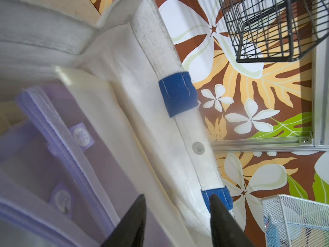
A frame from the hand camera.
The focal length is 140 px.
sideways and vertical correction to aim the gripper at the blue handle located at <176, 93>? Answer: left: 2 millimeters; up: 50 millimeters
Find the gripper displacement, left-right and up-down in the camera view, that aligns it with the pencil pouch located at <66, 139>. Answer: left: 74 millimeters; up: 38 millimeters
Determine if the end effector, advanced 100 millimeters along its pointing direction, would still be short of the blue handle located at <176, 93>. Reply YES or NO. Answer: NO
how far ahead of the gripper tips is the pencil pouch located at <66, 139> along its axis Answer: 14 millimeters
